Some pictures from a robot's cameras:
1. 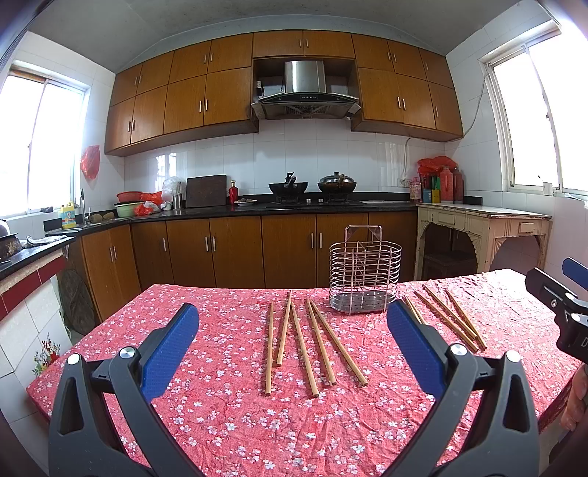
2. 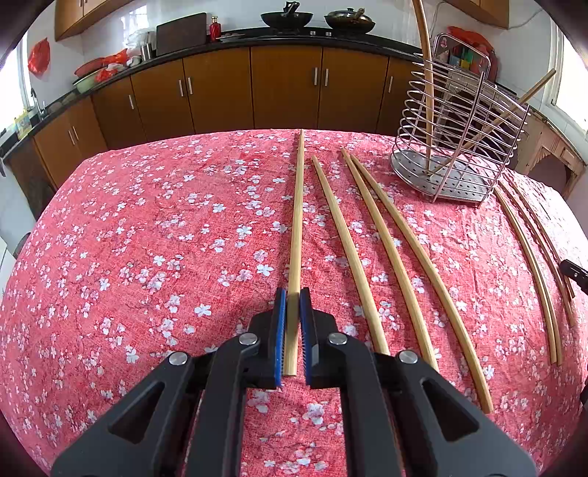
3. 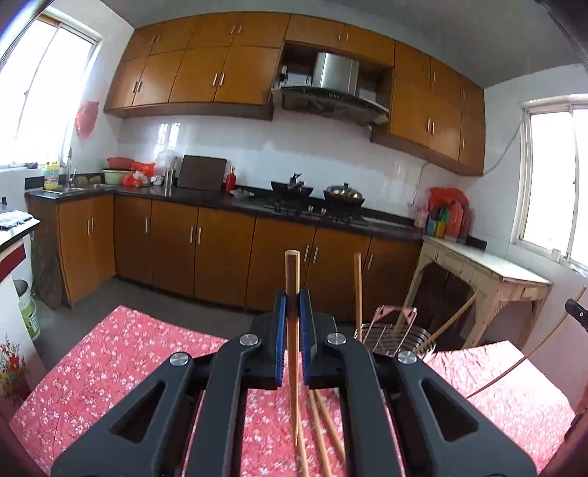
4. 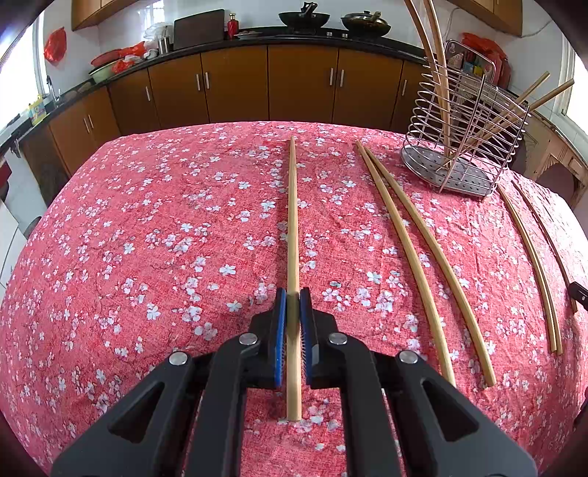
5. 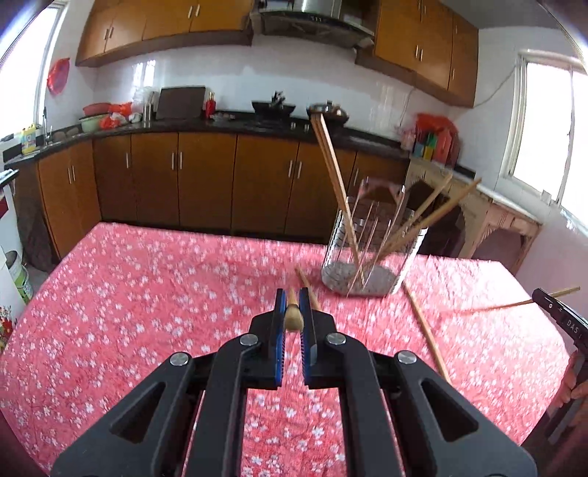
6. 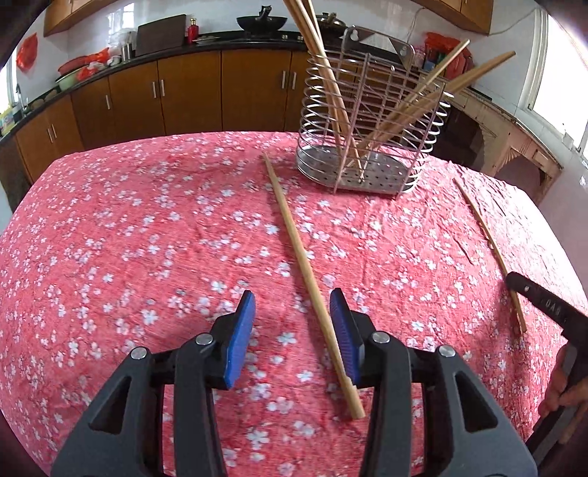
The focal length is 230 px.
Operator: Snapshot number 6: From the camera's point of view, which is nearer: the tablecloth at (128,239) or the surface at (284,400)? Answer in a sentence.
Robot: The surface at (284,400) is the nearer one.
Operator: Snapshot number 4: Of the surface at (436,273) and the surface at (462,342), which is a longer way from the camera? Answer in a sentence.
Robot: The surface at (436,273) lies farther out.
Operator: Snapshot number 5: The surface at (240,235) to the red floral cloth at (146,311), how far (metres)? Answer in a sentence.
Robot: The distance is about 1.35 m.
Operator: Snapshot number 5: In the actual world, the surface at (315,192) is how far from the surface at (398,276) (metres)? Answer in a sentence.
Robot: My estimate is 1.16 m.
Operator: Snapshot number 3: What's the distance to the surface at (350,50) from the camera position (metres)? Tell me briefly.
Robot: Roughly 1.27 m.
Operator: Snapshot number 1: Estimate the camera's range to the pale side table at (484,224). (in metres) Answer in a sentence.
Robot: I'd say 0.77 m.
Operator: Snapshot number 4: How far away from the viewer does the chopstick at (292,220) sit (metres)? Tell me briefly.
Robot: Roughly 0.16 m from the viewpoint.
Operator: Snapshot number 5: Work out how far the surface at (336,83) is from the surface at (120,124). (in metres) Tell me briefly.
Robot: 1.84 m
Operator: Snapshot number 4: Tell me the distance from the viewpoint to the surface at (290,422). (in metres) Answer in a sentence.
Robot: The surface at (290,422) sits about 0.08 m away.
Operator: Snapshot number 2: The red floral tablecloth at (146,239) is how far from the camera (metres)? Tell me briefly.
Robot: Looks like 0.15 m.
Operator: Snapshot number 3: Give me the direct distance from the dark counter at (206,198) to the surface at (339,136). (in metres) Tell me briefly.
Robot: 1.22 m
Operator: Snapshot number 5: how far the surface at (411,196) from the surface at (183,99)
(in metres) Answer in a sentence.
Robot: They're about 1.92 m apart.
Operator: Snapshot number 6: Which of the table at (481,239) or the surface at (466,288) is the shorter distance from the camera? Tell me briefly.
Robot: Should be the surface at (466,288).
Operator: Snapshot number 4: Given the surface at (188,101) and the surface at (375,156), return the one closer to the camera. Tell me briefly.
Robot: The surface at (375,156), by the look of it.
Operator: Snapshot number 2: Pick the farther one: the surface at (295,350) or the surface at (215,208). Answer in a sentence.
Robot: That would be the surface at (215,208).
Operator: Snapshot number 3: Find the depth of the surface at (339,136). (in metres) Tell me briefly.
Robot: 1.80 m.
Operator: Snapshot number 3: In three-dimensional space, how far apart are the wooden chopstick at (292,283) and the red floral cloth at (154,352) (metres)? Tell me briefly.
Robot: Approximately 0.38 m.
